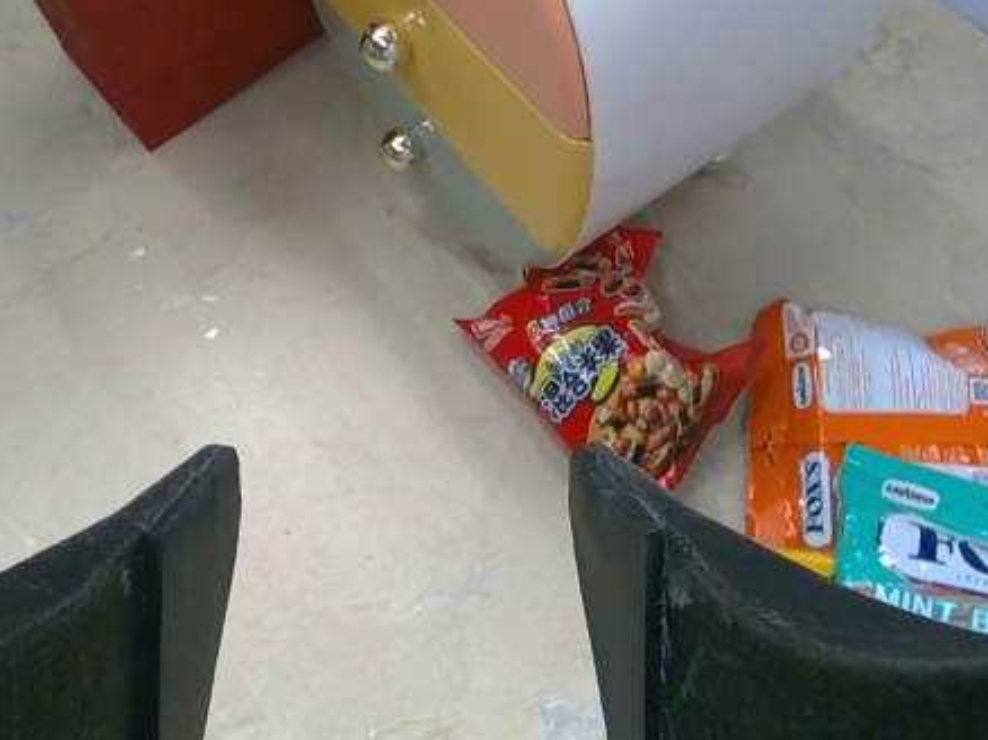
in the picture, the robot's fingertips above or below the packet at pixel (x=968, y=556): above
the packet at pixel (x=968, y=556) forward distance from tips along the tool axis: 9 centimetres
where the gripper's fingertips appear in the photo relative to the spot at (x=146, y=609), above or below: above
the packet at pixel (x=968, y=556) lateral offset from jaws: right: 24 centimetres
